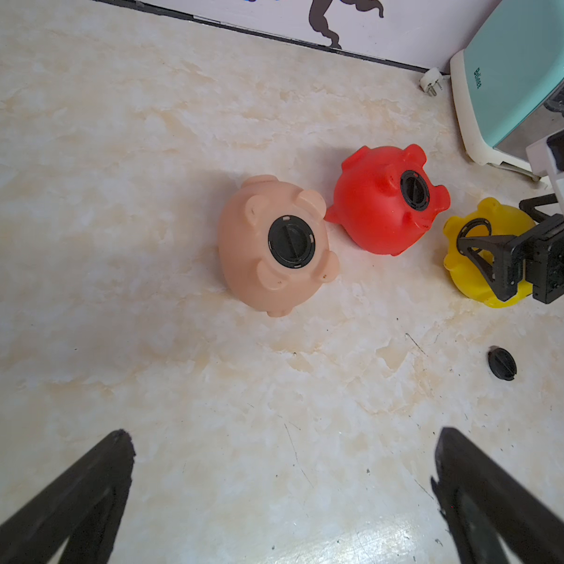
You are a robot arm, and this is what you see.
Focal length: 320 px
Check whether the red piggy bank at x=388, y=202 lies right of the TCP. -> Yes
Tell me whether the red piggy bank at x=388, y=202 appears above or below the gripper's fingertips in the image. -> Above
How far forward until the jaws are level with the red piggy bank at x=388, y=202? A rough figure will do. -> Approx. 0.25 metres
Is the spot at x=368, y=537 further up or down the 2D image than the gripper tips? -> Down
